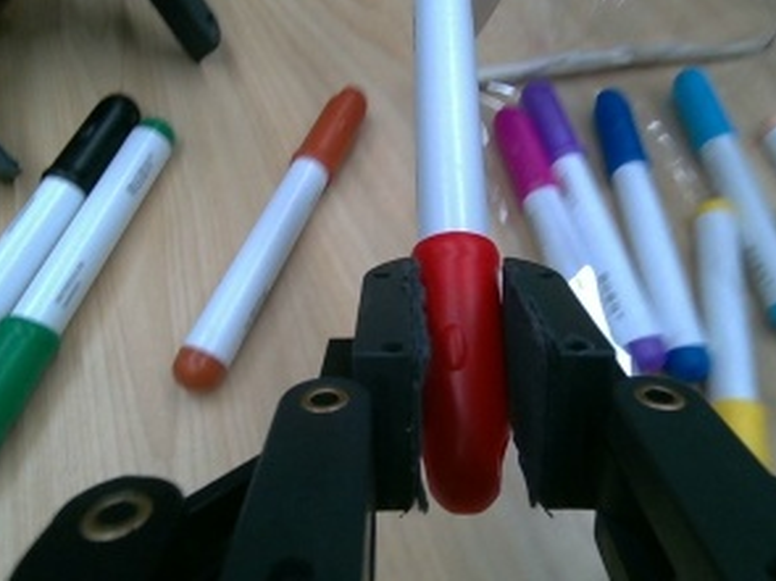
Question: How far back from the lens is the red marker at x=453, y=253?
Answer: 11.1 centimeters.

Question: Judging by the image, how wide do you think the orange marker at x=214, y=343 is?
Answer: 1.4 centimeters.

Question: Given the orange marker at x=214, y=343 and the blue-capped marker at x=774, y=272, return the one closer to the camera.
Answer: The orange marker.

